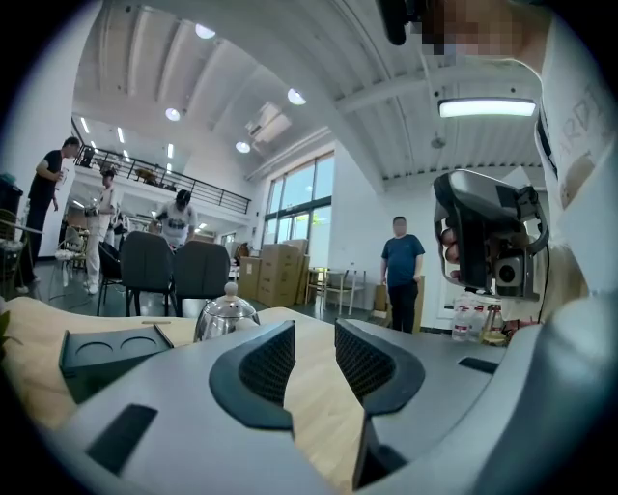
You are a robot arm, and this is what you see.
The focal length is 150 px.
closer to camera: the spot at pixel [377, 185] or the spot at pixel [415, 307]?
Answer: The nearer to the camera, of the spot at pixel [377, 185] and the spot at pixel [415, 307], is the spot at pixel [415, 307].
If I'm looking through this camera, how far away is the kettle at [225, 319]?
Answer: The picture puts the kettle at [225, 319] at a depth of 20 centimeters.
The kettle at [225, 319] to the spot at pixel [427, 205], how far?
Answer: Straight-line distance, the kettle at [225, 319] to the spot at pixel [427, 205]: 328 centimeters.
Is the spot at pixel [185, 321] in front of the spot at pixel [265, 247], as seen from the camera? (Y/N)
Answer: Y
